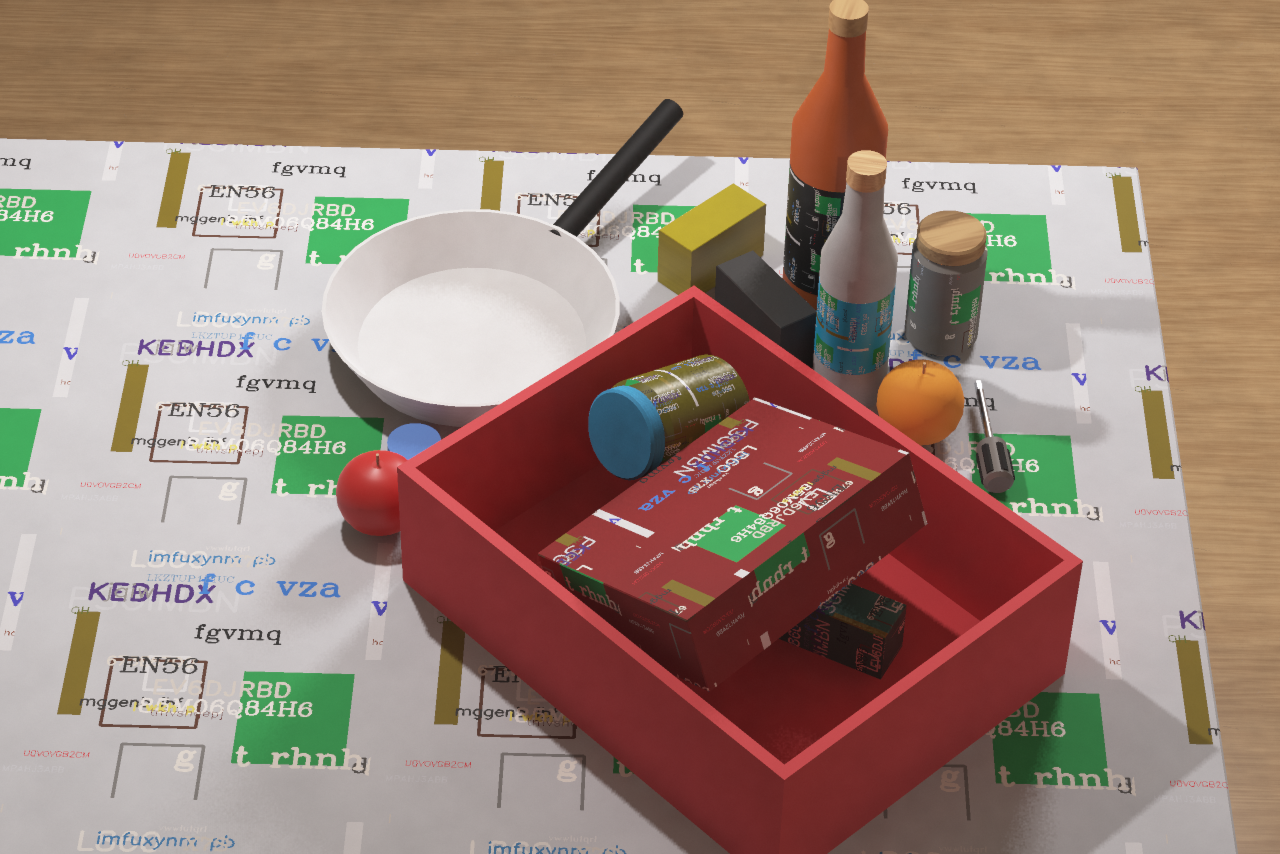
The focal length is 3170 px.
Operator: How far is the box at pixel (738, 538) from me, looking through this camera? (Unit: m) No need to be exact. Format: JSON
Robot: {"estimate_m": 2.2}
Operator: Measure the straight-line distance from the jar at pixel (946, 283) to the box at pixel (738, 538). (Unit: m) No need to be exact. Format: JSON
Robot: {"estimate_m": 0.4}
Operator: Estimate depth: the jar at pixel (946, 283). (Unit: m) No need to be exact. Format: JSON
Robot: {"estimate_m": 2.5}
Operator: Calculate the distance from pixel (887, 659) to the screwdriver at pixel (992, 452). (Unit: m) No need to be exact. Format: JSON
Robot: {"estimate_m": 0.2}
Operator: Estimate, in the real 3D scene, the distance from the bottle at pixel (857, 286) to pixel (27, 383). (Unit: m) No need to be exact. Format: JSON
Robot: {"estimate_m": 0.7}
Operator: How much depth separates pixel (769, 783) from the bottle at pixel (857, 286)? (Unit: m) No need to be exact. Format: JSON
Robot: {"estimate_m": 0.3}
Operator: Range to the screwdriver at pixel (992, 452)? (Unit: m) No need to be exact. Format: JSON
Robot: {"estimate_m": 2.5}
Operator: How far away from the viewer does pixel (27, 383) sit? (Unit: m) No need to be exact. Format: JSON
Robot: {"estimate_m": 2.5}
